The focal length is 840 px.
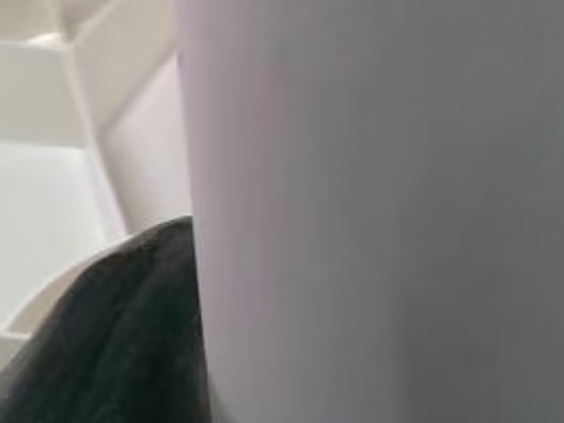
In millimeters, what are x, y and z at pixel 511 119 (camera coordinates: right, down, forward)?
(14, -6, 50)

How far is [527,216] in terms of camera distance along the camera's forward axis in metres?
0.052

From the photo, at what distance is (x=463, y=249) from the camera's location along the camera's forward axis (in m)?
0.053

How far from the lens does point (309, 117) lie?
0.173ft

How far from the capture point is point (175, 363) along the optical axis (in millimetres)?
69

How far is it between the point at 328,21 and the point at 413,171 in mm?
11

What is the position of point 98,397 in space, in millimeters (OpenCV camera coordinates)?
(-13, 13, 64)

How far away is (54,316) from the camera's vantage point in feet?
0.237

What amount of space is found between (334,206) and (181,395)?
24 mm

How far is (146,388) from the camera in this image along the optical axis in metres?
0.066

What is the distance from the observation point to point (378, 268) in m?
0.054

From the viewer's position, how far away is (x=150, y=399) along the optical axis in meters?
0.066

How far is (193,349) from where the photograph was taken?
0.232 feet

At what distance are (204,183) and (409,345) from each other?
0.019 meters

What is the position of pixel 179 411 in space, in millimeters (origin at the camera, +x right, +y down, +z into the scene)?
(-8, 16, 68)

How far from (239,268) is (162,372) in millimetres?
12
